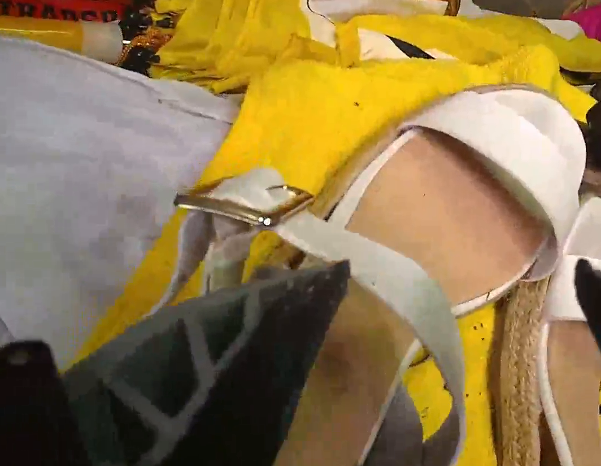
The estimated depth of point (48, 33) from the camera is 23.9 cm.
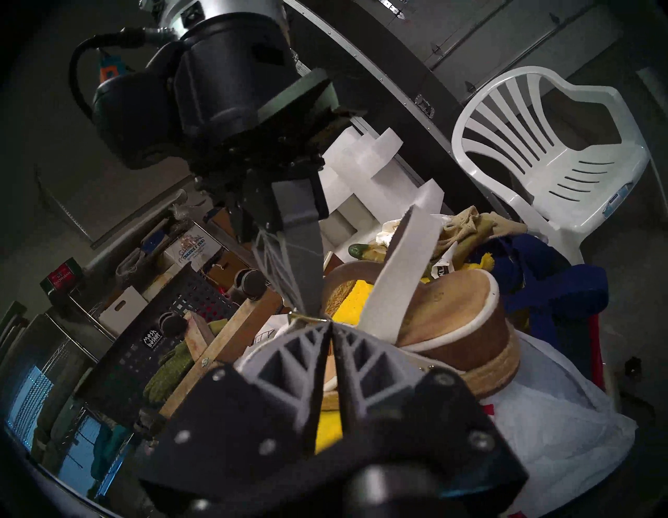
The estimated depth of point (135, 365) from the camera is 58.7 cm.
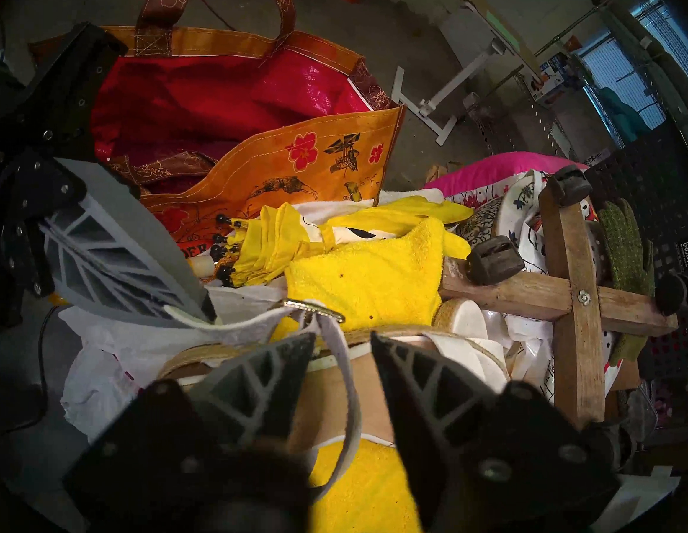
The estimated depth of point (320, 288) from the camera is 22.0 cm.
